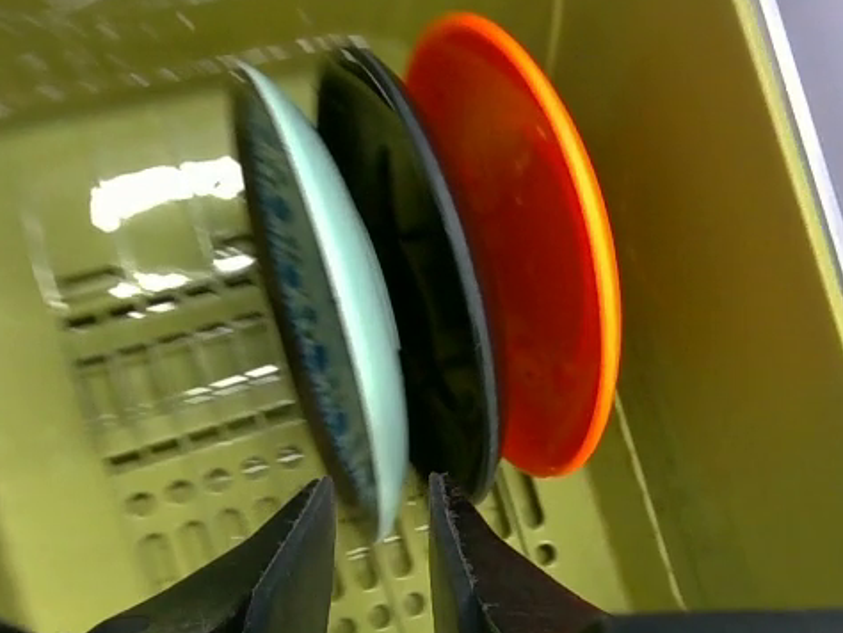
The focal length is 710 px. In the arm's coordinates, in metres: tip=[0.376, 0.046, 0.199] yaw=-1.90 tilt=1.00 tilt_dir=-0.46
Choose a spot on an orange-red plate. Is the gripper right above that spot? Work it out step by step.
Orange-red plate: pixel (536, 237)
Going straight down, the gripper lands at: (363, 491)
Error right in the picture ≈ 0.047 m
Error up in the picture ≈ 0.067 m
Picture right, in the arm's axes = (cos(yaw), sin(yaw)) = (cos(-1.90), sin(-1.90)) = (-0.323, -0.946)
Picture up, in the arm's axes = (-sin(yaw), cos(yaw)) = (0.946, -0.323)
Move = error right × picture right + error up × picture up = 0.047 × (-0.323, -0.946) + 0.067 × (0.946, -0.323) = (0.048, -0.066) m
New position = tip + move = (0.376, 0.046) + (0.048, -0.066) = (0.424, -0.020) m
Distance to move = √(0.048² + (-0.066)²) = 0.082 m
Lined up (within 0.02 m)? 0.082 ≥ 0.02, so no
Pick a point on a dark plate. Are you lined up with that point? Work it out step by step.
Dark plate: pixel (429, 326)
Going straight down, the gripper lands at: (363, 491)
Error right in the picture ≈ 0.017 m
Error up in the picture ≈ 0.042 m
Picture right, in the arm's axes = (cos(yaw), sin(yaw)) = (cos(-1.90), sin(-1.90)) = (-0.323, -0.946)
Picture up, in the arm's axes = (-sin(yaw), cos(yaw)) = (0.946, -0.323)
Move = error right × picture right + error up × picture up = 0.017 × (-0.323, -0.946) + 0.042 × (0.946, -0.323) = (0.034, -0.030) m
New position = tip + move = (0.376, 0.046) + (0.034, -0.030) = (0.410, 0.016) m
Distance to move = √(0.034² + (-0.030)²) = 0.045 m
Lined up (within 0.02 m)? 0.045 ≥ 0.02, so no
